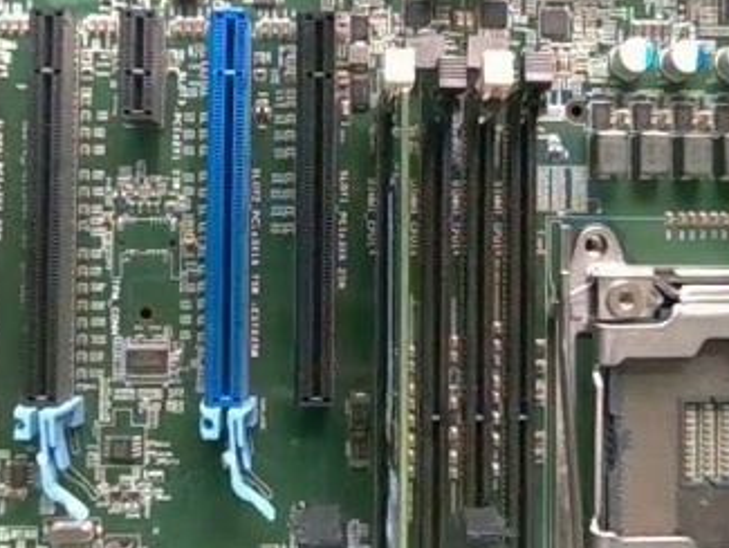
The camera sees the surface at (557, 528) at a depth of 9 in.
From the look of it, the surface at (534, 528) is 9 in from the camera.
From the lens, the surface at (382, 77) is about 8 in away.
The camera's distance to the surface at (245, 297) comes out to 8 in.
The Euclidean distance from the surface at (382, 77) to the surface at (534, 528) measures 4 in.
